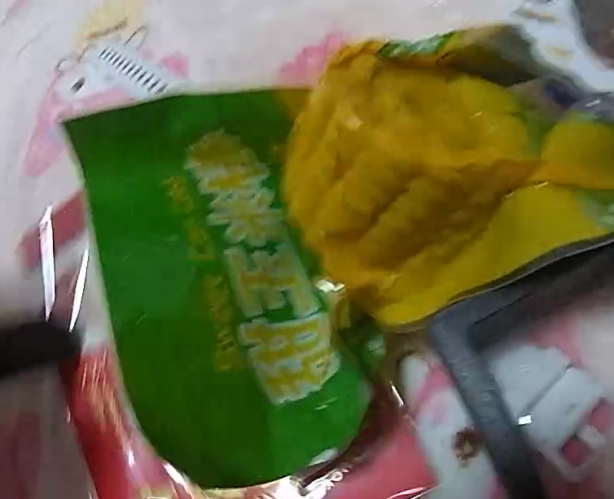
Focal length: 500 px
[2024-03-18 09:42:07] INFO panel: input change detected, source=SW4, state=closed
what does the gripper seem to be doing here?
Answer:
it seems to be handling food packets on a patterned surface.
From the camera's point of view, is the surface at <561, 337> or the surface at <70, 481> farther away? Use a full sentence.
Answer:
As for the surface at <70, 481> and the surface at <561, 337>, the farther away is the surface at <70, 481>.
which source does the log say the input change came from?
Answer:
the input change came from SW4.
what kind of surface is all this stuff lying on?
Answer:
a pink and white cartoon-patterned cover
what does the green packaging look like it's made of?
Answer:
thin shiny plastic
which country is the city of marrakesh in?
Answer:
morocco
